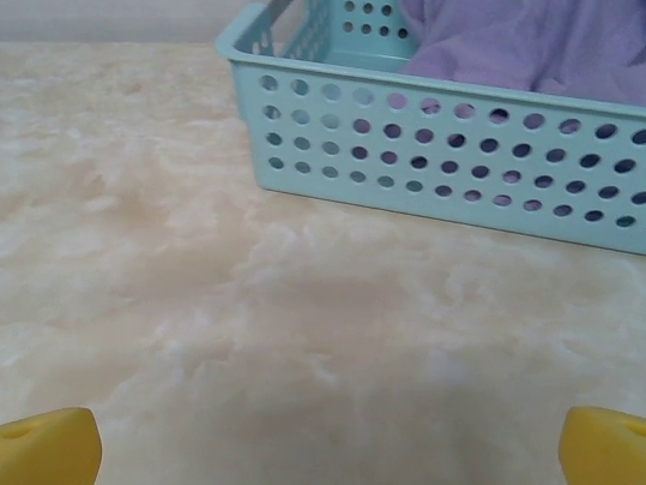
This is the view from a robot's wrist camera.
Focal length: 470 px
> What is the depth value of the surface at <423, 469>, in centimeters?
About 16.7 cm from the camera.
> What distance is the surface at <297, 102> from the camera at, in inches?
8.9 in, roughly.
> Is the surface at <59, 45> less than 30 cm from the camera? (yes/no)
No.
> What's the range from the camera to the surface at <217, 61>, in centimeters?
That's 38.8 cm.
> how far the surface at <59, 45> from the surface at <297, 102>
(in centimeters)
It's about 29.6 cm.
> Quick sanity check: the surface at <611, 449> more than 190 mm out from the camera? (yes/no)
No.
